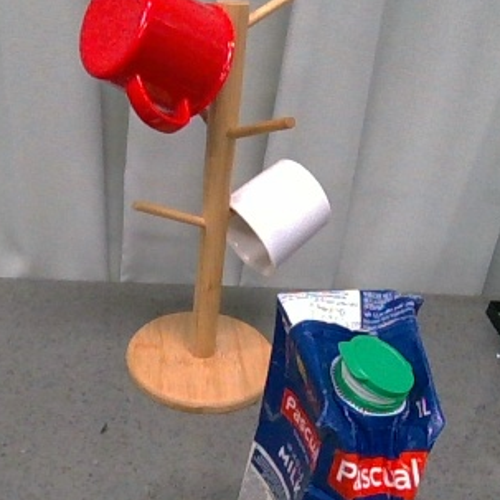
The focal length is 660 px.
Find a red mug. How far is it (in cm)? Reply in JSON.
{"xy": [154, 42], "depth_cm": 37.0}
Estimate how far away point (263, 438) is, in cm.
34.4
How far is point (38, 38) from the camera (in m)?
0.561
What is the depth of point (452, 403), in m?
0.563
